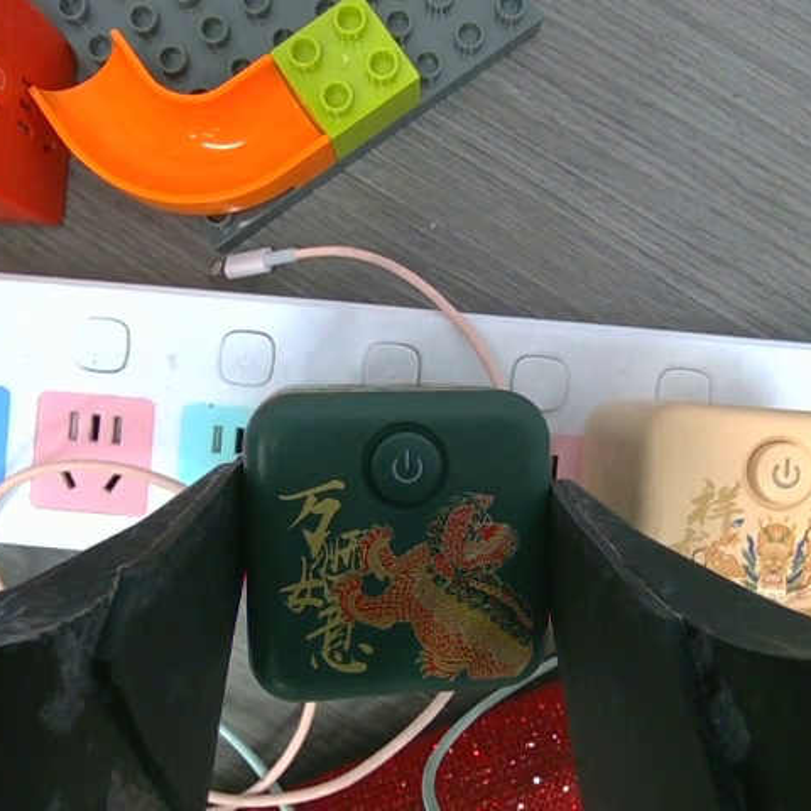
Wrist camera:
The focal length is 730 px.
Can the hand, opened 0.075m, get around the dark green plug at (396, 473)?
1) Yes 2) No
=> 1
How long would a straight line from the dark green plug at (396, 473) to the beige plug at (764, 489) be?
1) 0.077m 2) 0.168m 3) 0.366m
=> 1
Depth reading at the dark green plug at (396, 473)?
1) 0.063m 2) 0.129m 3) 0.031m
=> 2
